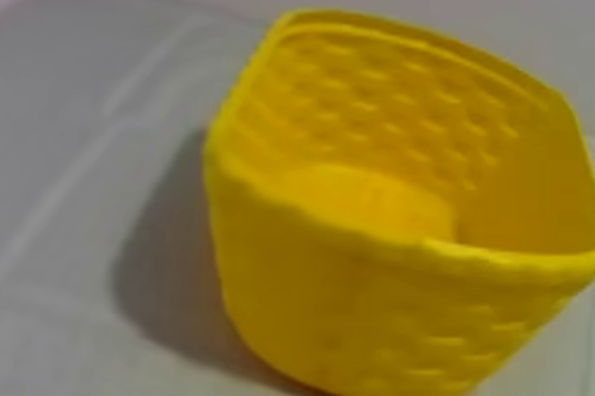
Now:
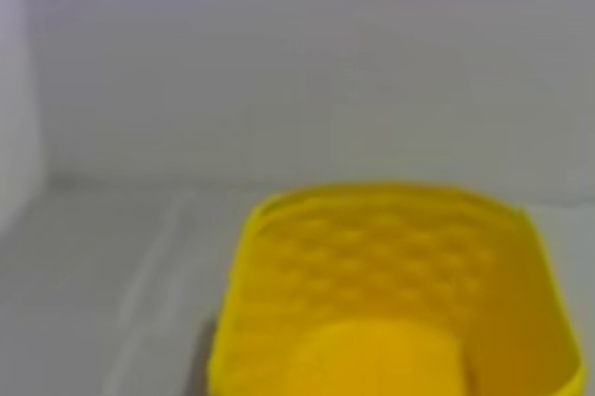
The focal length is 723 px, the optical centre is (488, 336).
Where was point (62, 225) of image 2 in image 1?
[65, 15]
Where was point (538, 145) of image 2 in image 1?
[570, 66]
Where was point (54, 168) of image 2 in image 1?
out of view
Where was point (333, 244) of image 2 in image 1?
[358, 76]
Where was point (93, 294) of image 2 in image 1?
[80, 82]
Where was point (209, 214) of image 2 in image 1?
[220, 41]
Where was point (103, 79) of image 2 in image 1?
out of view
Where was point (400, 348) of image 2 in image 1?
[395, 205]
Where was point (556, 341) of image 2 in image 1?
[584, 214]
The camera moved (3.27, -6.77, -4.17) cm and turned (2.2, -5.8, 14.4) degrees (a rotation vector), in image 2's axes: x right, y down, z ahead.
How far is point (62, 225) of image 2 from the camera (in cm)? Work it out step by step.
Same point in image 1: (65, 15)
Lens distortion: too large to triangulate
Depth by eye ≈ 63.9 cm
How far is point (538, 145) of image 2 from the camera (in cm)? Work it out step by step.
Same point in image 1: (570, 66)
Lens distortion: too large to triangulate
Depth by eye ≈ 71.2 cm
